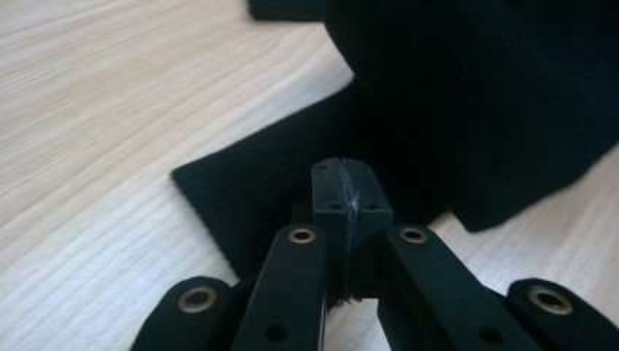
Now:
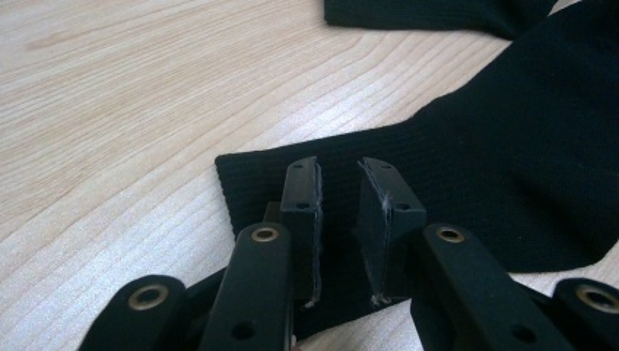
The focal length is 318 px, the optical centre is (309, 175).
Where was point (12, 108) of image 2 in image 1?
out of view
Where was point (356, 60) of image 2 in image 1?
[276, 64]
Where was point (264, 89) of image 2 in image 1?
[170, 104]
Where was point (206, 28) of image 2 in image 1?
[107, 38]
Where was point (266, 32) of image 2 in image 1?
[175, 39]
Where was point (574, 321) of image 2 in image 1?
on the gripper
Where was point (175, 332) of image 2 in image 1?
on the gripper
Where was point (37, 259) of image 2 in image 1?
out of view
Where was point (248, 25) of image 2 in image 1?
[156, 32]
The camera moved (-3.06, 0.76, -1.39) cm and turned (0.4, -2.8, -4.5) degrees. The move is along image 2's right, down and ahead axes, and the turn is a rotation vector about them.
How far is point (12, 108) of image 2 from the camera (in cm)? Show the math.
Match in image 1: out of view, so can't triangulate
Depth ≈ 14.4 cm
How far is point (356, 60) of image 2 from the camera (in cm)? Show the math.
Match in image 1: (276, 64)
Lens distortion: small
With the camera's turn undone = (276, 64) rotated by (-0.4, 2.8, 4.5) degrees = (300, 65)
Parallax in x = 300 - 356 = -56 px
Pixels from centre = 300 - 309 = -9 px
Depth = (focal length * move right - pixels from centre * move ahead) / parallax = (318 * (-3.06) - (-9) * (-1.39)) / (-56) = (-973.08 - 12.51) / (-56) = -985.59 / (-56) = 17.6 cm
